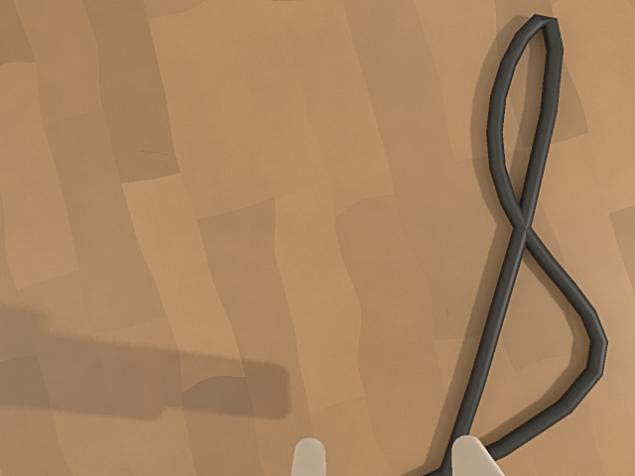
Q1. I'd like to know the distance between the point at (472, 322) and the point at (419, 447). [cm] Reply in plain English.
A1. Roughly 5.6 cm in a straight line.

Q2. What's the camera depth reading for the point at (390, 59) (cm)? Reply in plain English.
A2. I'd say 19.8 cm.

Q3. What depth would a depth sensor at the camera report for the point at (609, 448) (cm)? Reply in plain English.
A3. About 19.4 cm.

Q4. What's the camera depth reading for the point at (446, 319) (cm)? Reply in plain English.
A4. It's 19.7 cm away.

Q5. Is the point at (450, 380) less than 11 cm out from the lens?
A5. No

Q6. Give the 3D distance separating the point at (450, 380) and the point at (390, 59). [cm] Reply in plain English.
A6. 13.5 cm or so.

Q7. The point at (472, 322) — depth (cm)? Reply in plain English.
A7. Roughly 19.7 cm from the viewpoint.

